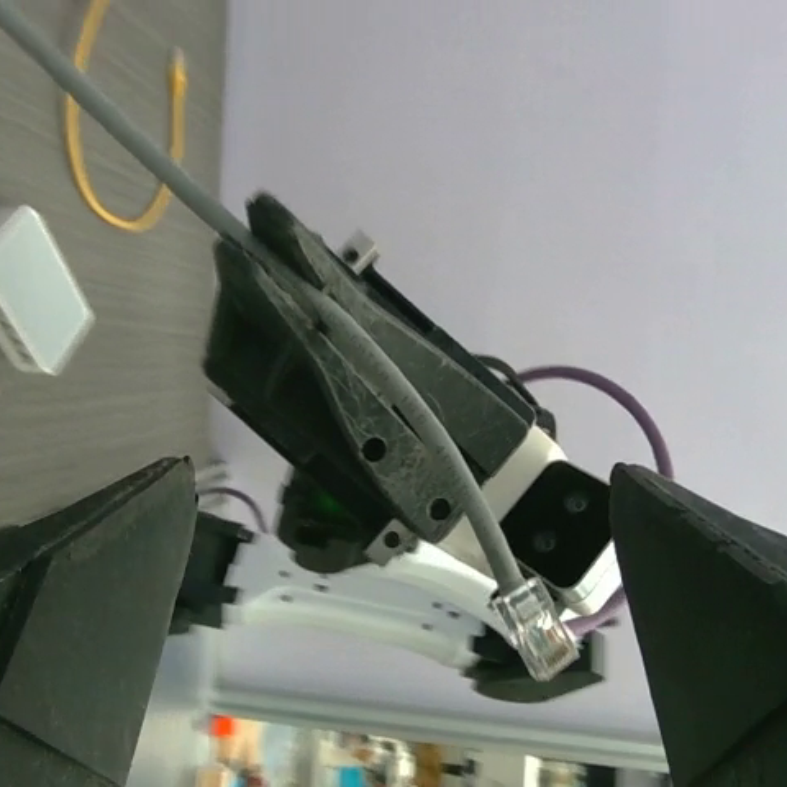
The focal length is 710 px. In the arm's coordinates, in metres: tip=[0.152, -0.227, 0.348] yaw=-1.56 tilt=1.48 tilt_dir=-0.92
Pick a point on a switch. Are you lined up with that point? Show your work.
Switch: pixel (20, 287)
Going straight down, the gripper lands: left of the image
Gap right in the image ≈ 0.303 m
Gap up in the image ≈ 0.014 m
Image right, in the arm's axes = (cos(yaw), sin(yaw)) = (cos(-1.56), sin(-1.56)) = (0.011, -1.000)
Image up, in the arm's axes = (-sin(yaw), cos(yaw)) = (1.000, 0.011)
Move = gap right · image right + gap up · image up = 0.303 · (0.011, -1.000) + 0.014 · (1.000, 0.011) = (0.017, -0.303) m
Target = tip + move = (0.152, -0.227) + (0.017, -0.303) = (0.169, -0.530) m
Length of the move = √(0.017² + (-0.303)²) = 0.303 m
Lined up (within 0.02 m)? 0.303 ≥ 0.02, so no
